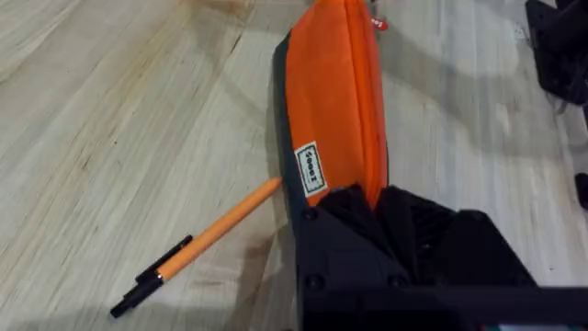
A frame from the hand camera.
Input: Am I right that the surface at 220,39 is closer to the camera than the surface at 503,59, or not? Format: JSON
Output: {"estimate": true}
Input: Tell me how far it is between the surface at 230,226 and the surface at 278,169. I need it in metres. A rough figure will do. Format: JSON
Output: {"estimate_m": 0.07}
Input: please estimate depth for the surface at 278,169
I need it in metres. A rough figure will do. Format: JSON
Output: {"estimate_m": 0.28}
Input: what depth is the surface at 454,173 at
I need it in metres. A rough figure will do. Format: JSON
Output: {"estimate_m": 0.34}
Input: I'd like the distance from the camera to the surface at 278,27. I need it in metres. A rough figure will do. Format: JSON
Output: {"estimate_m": 0.36}
Input: Please verify whether the lens is less than 0.1 m from the surface at 230,226. Format: JSON
Output: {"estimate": false}
Input: The surface at 293,150 — depth, in metres? A rough figure will do. Format: JSON
Output: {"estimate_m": 0.25}
Input: Measure the surface at 503,59 to the surface at 293,150, straight line. I need it in metres. A rough figure will do. Format: JSON
Output: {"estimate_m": 0.37}
